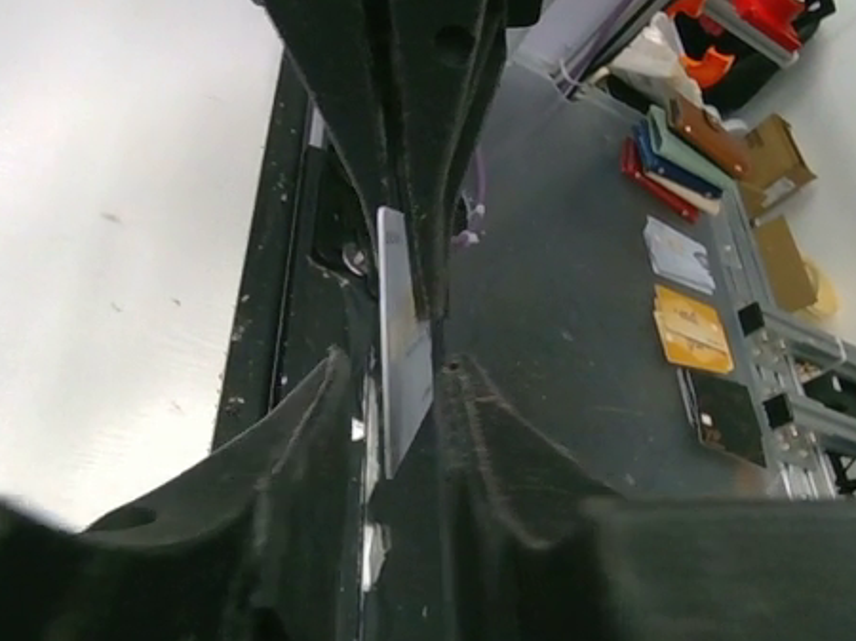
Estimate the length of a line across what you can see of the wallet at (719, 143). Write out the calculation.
Real span ≈ 11.0 cm
Opposite edges: (669, 106), (748, 165)
Apparent span = √((748 - 669)² + (165 - 106)²) = 99 px
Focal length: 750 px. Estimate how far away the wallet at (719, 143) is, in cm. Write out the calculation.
Depth = focal length × real span / apparent span = 750 × 11.0 / 99 = 83.3 cm
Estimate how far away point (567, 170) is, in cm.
77.4
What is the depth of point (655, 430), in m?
0.634
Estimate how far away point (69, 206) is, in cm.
44.3
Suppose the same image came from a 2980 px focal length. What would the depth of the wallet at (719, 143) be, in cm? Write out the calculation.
Depth = focal length × real span / apparent span = 2980 × 11.0 / 99 = 331.1 cm
